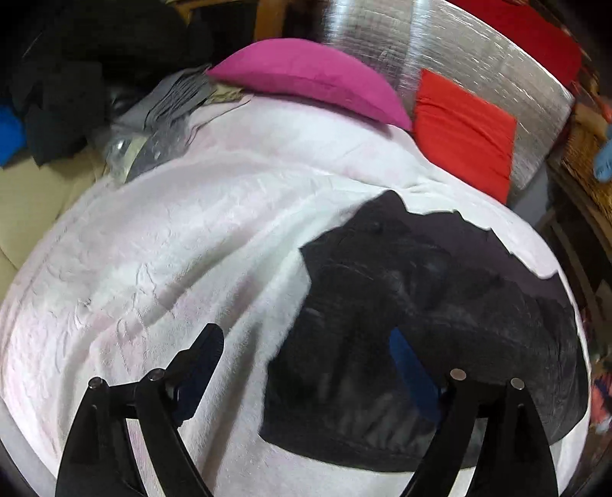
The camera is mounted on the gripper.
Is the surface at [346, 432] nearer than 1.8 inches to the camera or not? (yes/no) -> no
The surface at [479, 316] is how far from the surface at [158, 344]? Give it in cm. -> About 29.7 centimeters apart.
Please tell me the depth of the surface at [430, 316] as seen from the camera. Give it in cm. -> The depth is 16.7 centimeters.
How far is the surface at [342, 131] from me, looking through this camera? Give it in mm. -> The surface at [342, 131] sits about 383 millimeters away.
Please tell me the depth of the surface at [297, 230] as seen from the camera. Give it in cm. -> Depth: 26.7 centimeters.
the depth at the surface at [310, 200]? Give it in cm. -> That's 30.9 centimeters.
